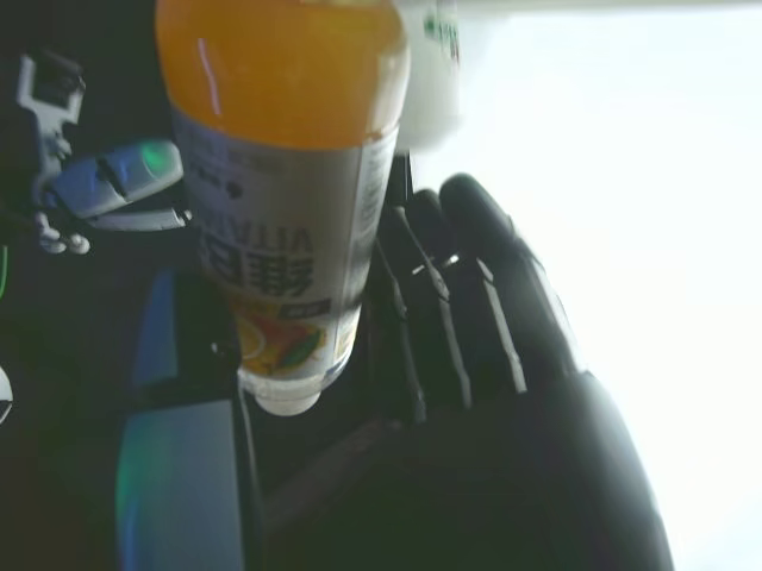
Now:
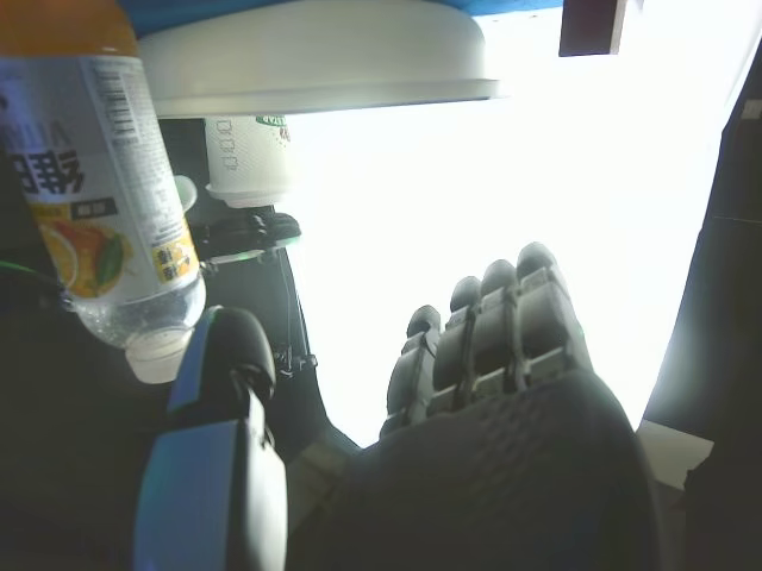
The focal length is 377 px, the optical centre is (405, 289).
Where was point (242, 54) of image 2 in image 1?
out of view
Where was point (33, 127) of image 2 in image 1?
moved
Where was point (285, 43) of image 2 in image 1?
out of view
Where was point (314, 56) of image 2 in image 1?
out of view
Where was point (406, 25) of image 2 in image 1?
out of view
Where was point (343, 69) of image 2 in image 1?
out of view
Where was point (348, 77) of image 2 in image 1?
out of view
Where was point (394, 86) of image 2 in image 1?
out of view
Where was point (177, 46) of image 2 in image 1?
out of view
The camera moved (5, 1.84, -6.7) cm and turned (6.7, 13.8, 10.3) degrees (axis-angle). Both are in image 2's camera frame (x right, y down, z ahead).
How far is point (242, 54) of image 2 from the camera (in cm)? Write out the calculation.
In image 1: out of view, so can't triangulate
Estimated depth ≈ 17.9 cm
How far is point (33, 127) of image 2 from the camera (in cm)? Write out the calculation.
In image 1: it moved, so can't triangulate
Estimated depth ≈ 13.0 cm
